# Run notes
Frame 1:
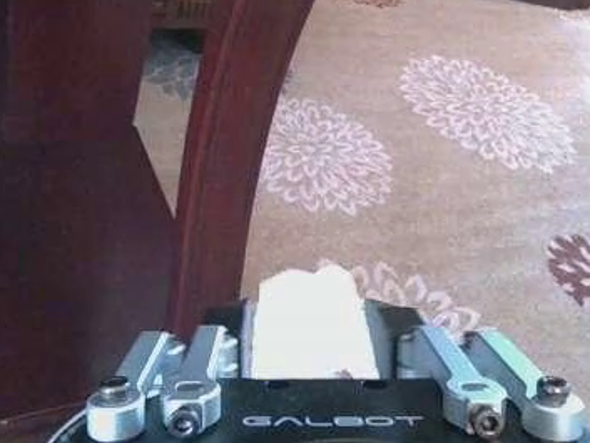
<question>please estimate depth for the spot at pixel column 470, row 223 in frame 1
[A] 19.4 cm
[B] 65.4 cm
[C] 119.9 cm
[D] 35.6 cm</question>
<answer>C</answer>
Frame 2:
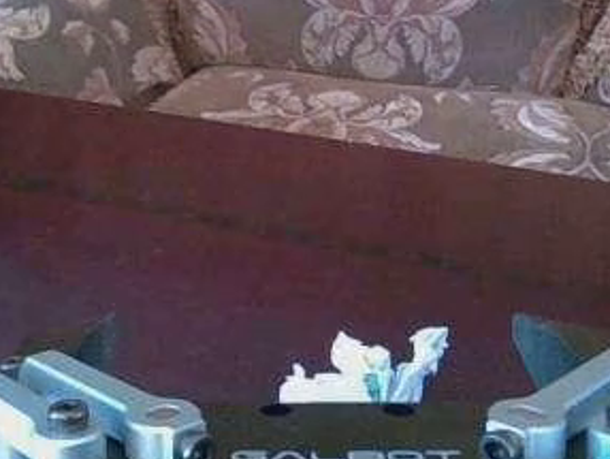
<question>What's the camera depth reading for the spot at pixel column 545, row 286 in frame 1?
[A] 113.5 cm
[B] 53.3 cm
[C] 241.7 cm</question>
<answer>A</answer>
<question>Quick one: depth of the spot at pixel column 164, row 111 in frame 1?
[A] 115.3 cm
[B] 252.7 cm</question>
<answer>A</answer>
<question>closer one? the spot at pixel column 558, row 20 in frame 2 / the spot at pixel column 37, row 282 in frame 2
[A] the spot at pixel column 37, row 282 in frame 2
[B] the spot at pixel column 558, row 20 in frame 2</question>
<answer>A</answer>
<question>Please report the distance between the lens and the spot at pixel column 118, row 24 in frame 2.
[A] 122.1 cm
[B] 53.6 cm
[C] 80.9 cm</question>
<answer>A</answer>
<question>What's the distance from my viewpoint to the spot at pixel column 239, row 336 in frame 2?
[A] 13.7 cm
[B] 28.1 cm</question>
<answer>B</answer>
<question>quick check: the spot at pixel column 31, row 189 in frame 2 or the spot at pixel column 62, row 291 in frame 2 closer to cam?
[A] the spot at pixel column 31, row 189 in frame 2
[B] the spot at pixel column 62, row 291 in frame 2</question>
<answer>B</answer>
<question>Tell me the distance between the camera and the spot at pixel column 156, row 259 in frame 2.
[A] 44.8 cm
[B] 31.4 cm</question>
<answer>B</answer>
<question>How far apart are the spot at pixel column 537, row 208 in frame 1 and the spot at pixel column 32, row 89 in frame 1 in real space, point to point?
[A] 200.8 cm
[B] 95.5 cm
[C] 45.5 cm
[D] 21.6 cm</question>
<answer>B</answer>
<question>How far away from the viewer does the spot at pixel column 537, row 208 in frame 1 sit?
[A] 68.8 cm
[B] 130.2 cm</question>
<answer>B</answer>
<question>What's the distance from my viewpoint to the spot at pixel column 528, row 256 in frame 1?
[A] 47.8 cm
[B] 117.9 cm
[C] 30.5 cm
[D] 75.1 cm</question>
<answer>B</answer>
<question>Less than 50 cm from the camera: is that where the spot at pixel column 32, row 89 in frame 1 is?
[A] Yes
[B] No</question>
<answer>B</answer>
